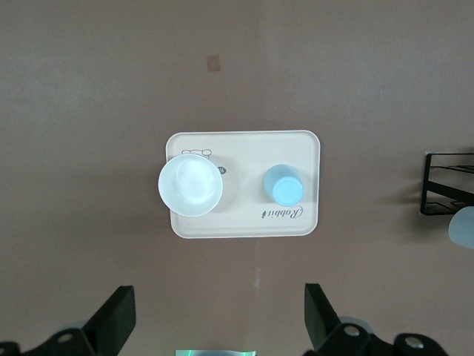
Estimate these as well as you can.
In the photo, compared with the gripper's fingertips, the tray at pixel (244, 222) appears higher.
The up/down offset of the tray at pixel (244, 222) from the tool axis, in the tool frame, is 6.4 centimetres down.
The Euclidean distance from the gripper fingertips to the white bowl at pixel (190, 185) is 42.2 centimetres.
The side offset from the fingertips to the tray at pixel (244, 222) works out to 2.1 centimetres to the right.
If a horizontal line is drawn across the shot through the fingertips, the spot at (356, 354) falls below it.
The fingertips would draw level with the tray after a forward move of 43.9 centimetres.
